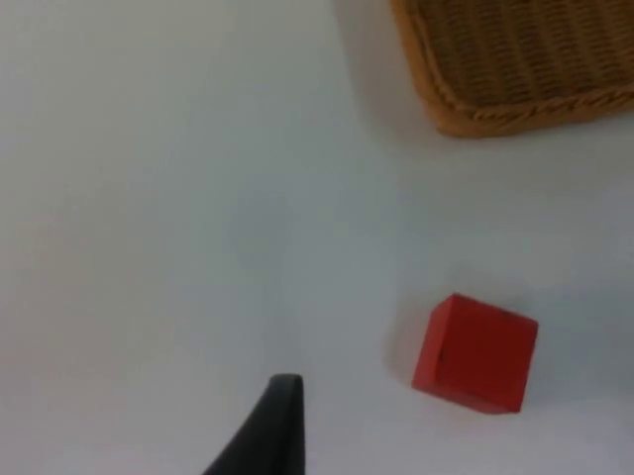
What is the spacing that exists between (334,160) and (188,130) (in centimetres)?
9.8

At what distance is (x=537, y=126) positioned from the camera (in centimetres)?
34.6

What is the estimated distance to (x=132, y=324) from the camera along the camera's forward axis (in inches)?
14.15

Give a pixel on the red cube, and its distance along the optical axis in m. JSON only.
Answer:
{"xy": [476, 352], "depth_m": 0.317}

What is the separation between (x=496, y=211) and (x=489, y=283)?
4.9 cm

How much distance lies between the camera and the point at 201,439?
1.123 feet

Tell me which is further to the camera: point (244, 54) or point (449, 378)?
point (244, 54)

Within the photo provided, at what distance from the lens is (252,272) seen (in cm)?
37.4

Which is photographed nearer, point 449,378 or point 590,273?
point 449,378

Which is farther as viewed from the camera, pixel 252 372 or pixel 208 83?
pixel 208 83

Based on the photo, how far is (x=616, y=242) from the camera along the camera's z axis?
1.292ft

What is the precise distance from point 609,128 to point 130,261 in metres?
0.329

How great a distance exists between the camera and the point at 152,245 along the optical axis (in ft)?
1.230

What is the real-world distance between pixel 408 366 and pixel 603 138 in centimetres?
20.9

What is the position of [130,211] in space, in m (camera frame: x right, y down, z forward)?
(-0.119, -0.023, 0.381)

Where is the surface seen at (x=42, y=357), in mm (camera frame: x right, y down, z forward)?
(-159, 62, 350)

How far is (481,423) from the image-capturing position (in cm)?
35.5

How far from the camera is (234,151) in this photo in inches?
15.64
